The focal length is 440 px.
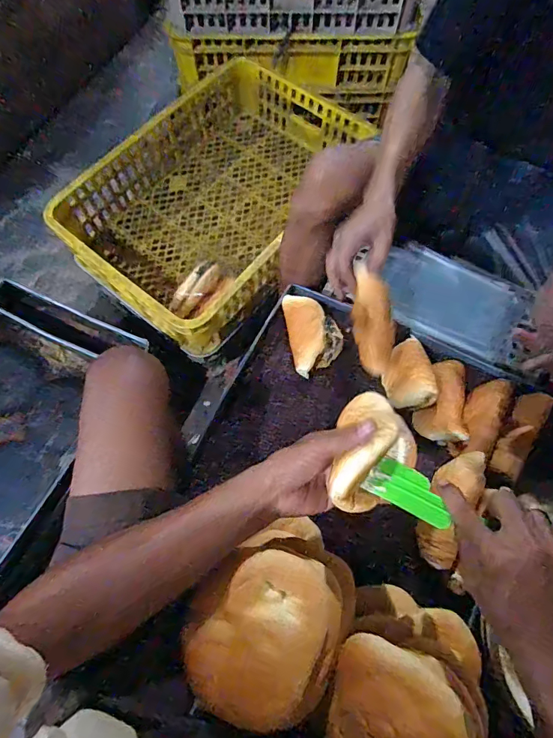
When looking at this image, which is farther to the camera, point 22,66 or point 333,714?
point 22,66

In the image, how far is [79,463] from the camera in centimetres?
45.8

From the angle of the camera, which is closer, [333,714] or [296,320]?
[333,714]

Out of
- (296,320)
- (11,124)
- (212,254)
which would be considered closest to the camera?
(296,320)

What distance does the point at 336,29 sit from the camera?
3.361 ft

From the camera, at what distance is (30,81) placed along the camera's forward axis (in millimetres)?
1075

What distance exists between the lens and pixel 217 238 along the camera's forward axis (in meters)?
1.00

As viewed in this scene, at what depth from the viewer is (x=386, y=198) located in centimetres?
61.8

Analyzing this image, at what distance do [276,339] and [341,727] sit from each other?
515 millimetres

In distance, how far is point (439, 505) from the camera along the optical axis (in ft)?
1.34

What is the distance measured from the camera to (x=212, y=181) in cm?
105.8

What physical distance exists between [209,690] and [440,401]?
0.46 meters

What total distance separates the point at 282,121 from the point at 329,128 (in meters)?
0.16

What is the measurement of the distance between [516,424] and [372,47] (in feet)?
3.14

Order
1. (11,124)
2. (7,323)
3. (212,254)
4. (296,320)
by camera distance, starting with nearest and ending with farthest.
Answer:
(296,320) < (7,323) < (212,254) < (11,124)

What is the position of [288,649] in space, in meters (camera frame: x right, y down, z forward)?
(0.011, 0.258, 0.402)

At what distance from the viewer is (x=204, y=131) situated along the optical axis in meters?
1.05

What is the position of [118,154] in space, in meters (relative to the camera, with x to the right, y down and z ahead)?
(-0.340, -0.463, 0.940)

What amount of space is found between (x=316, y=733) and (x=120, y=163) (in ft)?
3.37

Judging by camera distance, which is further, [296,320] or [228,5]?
[228,5]

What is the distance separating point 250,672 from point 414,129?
2.316 ft

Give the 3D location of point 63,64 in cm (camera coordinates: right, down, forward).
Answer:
(-54.8, -78.2, 112.1)

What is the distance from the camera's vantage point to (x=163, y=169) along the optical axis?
1.03 metres
